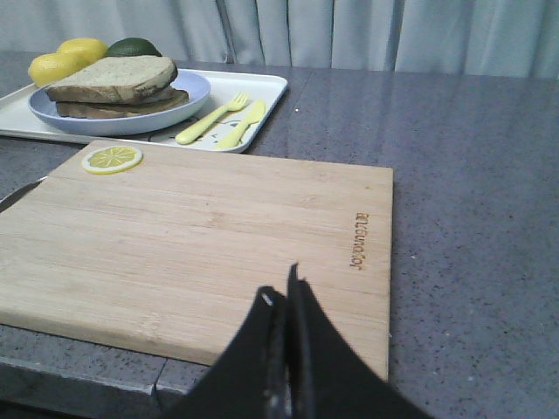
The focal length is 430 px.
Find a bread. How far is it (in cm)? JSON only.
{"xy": [120, 80], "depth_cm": 51.1}
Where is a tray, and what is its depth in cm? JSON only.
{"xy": [18, 121], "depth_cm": 56.9}
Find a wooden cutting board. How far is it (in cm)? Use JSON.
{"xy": [148, 257], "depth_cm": 32.2}
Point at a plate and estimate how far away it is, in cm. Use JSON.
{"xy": [196, 85], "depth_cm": 62.6}
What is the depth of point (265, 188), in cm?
39.8
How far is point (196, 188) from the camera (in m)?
0.402
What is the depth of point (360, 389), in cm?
6.8
